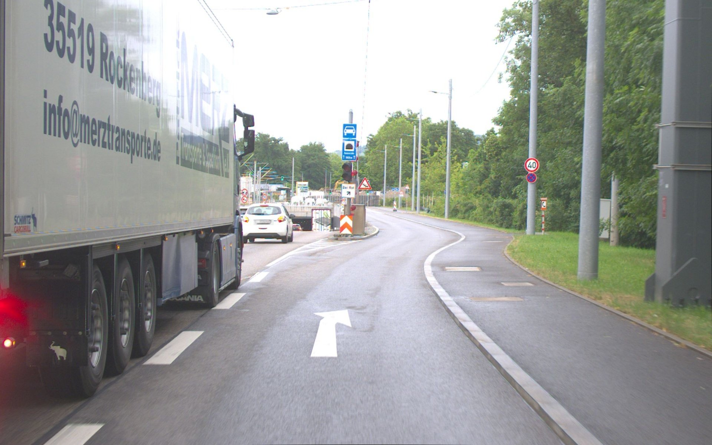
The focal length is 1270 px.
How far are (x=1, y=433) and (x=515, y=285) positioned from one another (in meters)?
14.1

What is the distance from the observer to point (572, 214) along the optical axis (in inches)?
2274

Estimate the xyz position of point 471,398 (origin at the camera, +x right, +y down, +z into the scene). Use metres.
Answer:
(0.91, 1.38, 9.77)

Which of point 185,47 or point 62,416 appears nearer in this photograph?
point 62,416

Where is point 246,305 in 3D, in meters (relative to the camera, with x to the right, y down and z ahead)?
(-1.51, 1.23, 17.92)

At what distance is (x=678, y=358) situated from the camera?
38.5 ft

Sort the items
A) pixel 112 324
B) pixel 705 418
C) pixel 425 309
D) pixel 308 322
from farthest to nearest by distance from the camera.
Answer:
pixel 425 309
pixel 308 322
pixel 112 324
pixel 705 418

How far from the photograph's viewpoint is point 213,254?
1672cm

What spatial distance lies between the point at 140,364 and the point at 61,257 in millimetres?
3295

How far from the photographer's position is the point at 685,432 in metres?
8.05

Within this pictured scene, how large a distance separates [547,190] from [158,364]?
5345cm

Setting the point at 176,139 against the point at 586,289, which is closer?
the point at 176,139

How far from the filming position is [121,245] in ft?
32.8

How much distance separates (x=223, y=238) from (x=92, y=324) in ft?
27.2

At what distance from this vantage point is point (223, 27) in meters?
17.0

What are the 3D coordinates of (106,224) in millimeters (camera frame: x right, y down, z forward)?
(-1795, 51, 9224)

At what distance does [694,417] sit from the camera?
8.57m

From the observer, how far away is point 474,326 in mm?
14742

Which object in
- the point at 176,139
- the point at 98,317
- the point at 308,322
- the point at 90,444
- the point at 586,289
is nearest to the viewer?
the point at 90,444

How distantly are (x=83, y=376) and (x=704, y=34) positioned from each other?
10.4 m

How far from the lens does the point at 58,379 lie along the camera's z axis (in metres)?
8.49

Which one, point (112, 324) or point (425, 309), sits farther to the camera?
point (425, 309)

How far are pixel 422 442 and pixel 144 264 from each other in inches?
171
